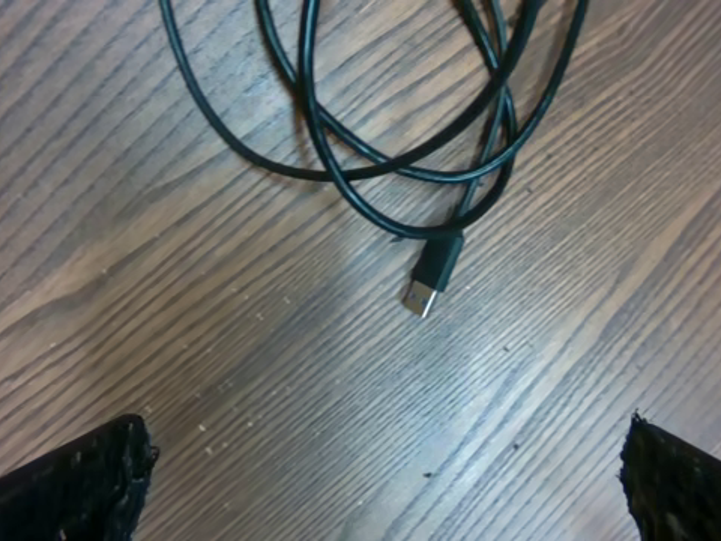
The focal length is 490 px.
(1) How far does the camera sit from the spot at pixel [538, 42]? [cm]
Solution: 20.5
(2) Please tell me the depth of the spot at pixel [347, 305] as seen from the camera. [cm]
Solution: 21.1
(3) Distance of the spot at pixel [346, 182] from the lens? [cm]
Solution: 19.1
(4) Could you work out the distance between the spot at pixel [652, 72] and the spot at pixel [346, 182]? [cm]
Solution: 15.4
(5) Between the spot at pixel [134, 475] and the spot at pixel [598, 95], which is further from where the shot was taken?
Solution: spot at pixel [598, 95]
